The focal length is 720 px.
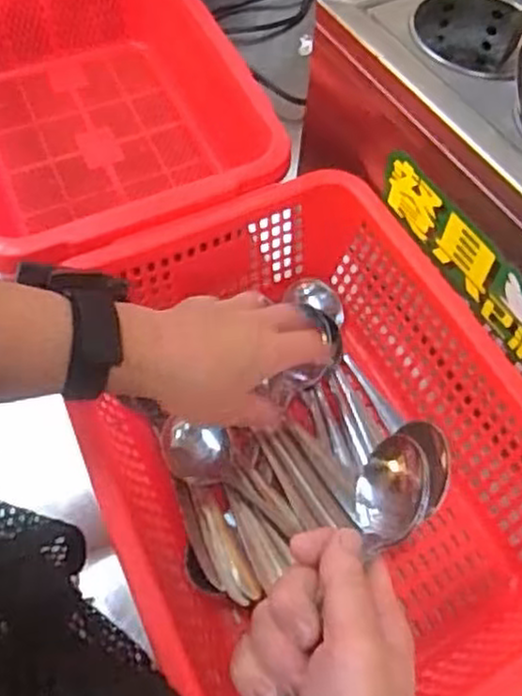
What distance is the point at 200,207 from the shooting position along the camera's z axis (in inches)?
20.91

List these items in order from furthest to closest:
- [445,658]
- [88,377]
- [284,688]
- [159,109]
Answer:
[159,109] > [445,658] > [88,377] > [284,688]

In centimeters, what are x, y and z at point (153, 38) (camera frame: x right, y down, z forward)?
(-11.3, -32.0, 70.7)

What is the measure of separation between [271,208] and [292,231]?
35mm

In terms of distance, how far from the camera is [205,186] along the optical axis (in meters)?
0.53

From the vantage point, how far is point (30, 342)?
1.244 ft

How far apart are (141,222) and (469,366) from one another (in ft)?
0.83

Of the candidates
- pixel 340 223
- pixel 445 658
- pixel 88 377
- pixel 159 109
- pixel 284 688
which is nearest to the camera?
pixel 284 688

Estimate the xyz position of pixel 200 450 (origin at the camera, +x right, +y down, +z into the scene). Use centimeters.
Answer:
(-4.0, 6.3, 51.0)

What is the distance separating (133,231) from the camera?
0.52m

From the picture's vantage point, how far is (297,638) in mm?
378

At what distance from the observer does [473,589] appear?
0.52m

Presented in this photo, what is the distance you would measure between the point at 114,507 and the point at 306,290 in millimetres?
236

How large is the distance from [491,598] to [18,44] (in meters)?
0.63

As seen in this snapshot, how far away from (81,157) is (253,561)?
381 millimetres

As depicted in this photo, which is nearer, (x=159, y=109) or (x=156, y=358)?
(x=156, y=358)

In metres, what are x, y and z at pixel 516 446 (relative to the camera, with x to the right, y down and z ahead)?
(0.167, 0.060, 0.494)

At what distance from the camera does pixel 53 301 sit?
1.320 ft

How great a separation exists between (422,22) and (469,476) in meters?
0.34

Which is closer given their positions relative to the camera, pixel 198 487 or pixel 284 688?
pixel 284 688

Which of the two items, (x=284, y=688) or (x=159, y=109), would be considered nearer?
(x=284, y=688)

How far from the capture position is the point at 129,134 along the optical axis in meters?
0.68

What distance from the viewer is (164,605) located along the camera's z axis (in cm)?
42.9
